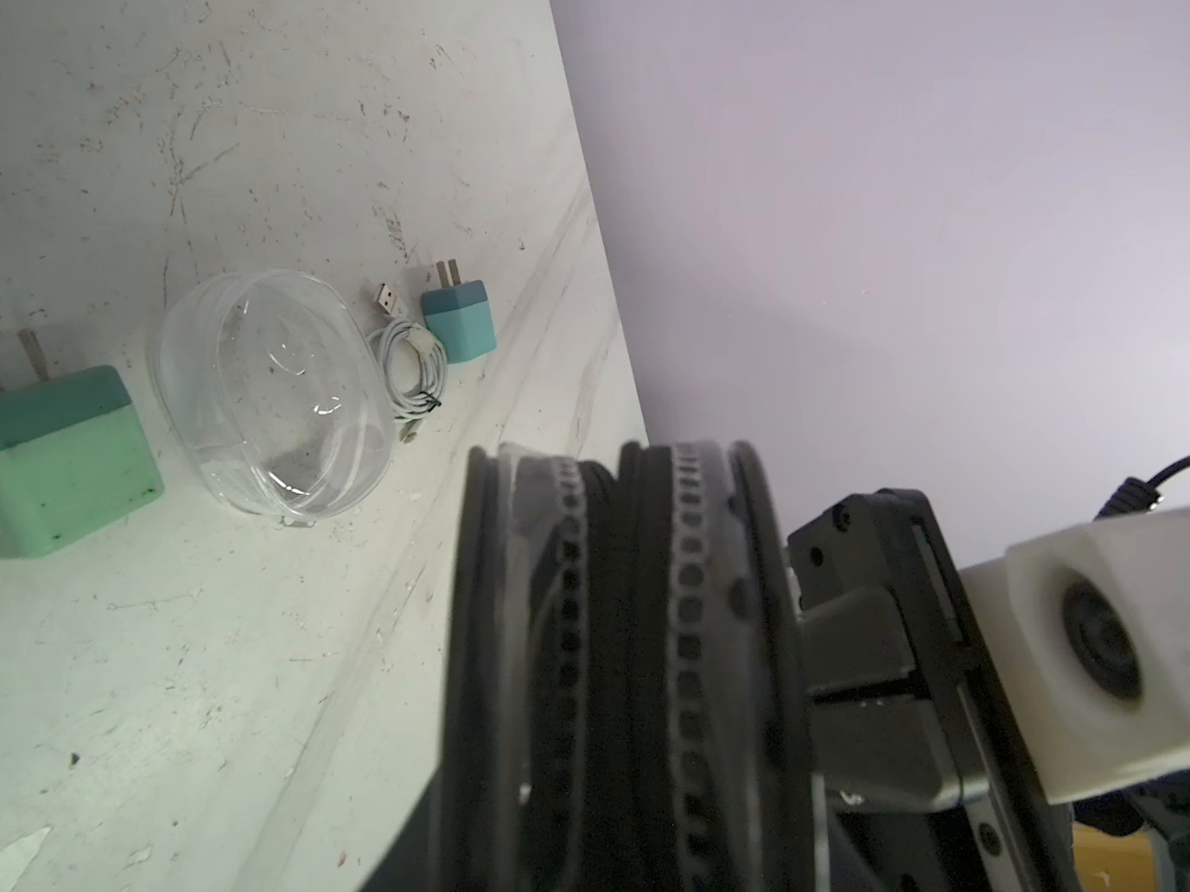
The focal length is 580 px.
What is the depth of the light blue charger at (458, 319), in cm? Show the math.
Real size ≈ 6.4 cm
Edge pixels: (446, 262), (467, 360)
Size in the image = √((467 − 446)² + (360 − 262)²) = 100 px
Depth = focal length × real size ÷ size in the image = 580 × 6.4 ÷ 100 = 37.1 cm
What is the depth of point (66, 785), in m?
0.19
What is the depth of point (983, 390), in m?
0.67
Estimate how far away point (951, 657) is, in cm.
15.4
